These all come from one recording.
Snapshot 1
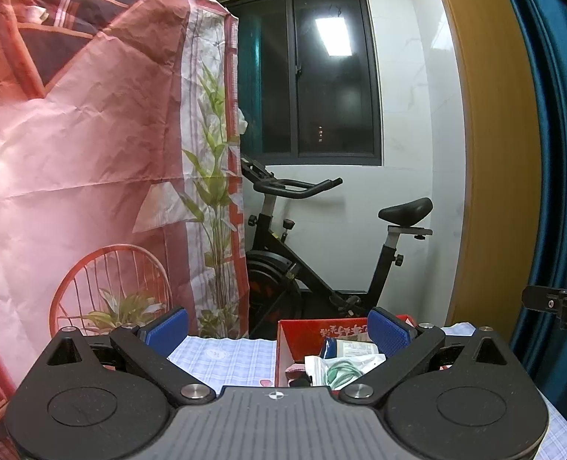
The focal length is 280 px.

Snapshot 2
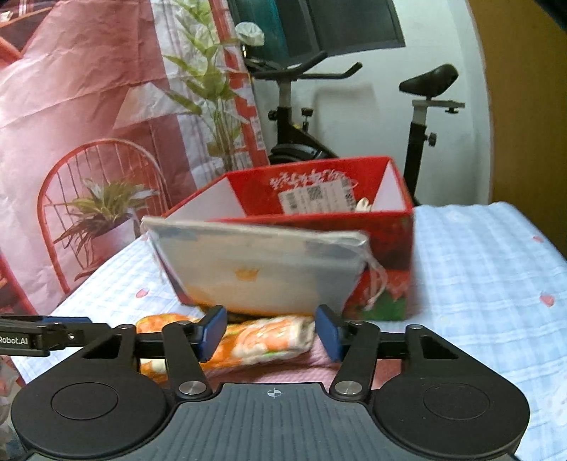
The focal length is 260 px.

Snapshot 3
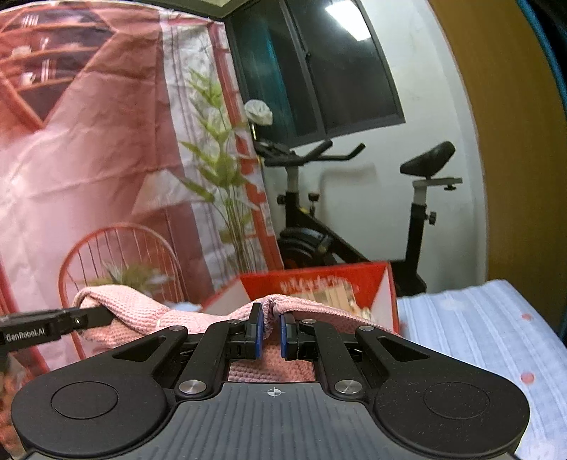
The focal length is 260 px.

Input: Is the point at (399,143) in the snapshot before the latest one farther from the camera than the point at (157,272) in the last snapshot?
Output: Yes
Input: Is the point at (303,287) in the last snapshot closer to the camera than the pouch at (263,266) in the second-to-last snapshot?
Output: No
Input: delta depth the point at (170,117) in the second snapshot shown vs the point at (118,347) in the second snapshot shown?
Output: 66 cm
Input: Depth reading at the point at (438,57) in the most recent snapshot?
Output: 80 cm
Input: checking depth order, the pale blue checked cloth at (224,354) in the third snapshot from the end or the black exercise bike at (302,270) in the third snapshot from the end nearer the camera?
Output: The pale blue checked cloth
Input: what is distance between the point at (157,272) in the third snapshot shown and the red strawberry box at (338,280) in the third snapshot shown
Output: 57 cm
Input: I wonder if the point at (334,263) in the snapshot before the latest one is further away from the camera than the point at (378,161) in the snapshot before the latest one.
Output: No
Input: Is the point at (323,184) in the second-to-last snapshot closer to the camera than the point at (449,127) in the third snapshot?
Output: Yes
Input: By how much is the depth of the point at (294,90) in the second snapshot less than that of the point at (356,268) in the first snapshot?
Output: 23 cm
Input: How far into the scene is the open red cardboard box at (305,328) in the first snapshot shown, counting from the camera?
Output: 59 cm
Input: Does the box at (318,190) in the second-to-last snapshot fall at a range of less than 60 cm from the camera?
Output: Yes
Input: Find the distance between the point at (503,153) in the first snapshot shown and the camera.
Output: 66 cm
